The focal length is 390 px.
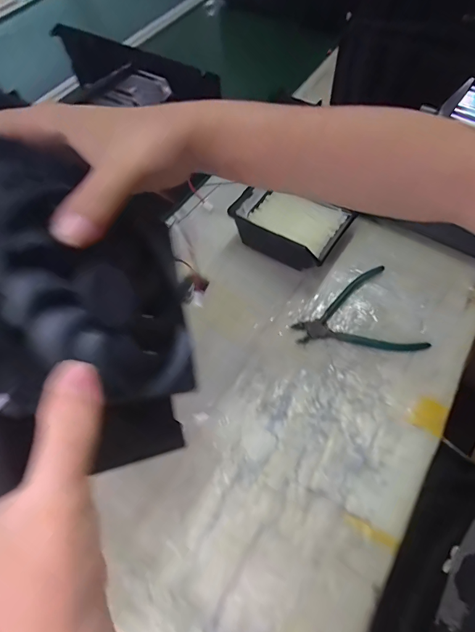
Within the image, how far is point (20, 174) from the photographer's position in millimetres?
187

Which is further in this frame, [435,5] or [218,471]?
[435,5]

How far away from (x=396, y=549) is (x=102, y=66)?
81.1 cm

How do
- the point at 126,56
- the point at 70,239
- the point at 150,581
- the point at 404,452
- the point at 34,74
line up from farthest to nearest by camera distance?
the point at 34,74 > the point at 126,56 > the point at 404,452 > the point at 150,581 > the point at 70,239

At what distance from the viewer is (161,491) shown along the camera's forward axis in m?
0.37

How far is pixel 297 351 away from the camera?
448mm

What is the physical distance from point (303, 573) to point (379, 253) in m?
0.36

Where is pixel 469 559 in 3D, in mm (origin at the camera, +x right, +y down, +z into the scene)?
(155, 164, 260)

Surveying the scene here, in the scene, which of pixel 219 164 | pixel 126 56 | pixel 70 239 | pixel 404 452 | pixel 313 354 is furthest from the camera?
pixel 126 56

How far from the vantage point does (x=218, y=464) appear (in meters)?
0.39

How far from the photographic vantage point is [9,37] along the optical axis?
3.476ft

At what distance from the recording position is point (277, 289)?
0.51 meters

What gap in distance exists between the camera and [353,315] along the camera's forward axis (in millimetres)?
466

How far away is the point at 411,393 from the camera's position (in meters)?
0.41

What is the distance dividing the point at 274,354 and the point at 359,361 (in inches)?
3.81

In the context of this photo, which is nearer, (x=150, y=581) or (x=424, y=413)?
(x=150, y=581)

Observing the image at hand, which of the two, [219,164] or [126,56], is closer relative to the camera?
[219,164]

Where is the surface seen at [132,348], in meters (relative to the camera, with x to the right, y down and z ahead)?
(-0.060, 0.019, 0.222)

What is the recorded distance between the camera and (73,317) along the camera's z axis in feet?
0.66

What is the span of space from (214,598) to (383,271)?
15.58 inches

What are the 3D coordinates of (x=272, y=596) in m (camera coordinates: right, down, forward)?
(0.030, 0.239, 0.330)

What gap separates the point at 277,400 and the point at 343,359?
0.09 meters
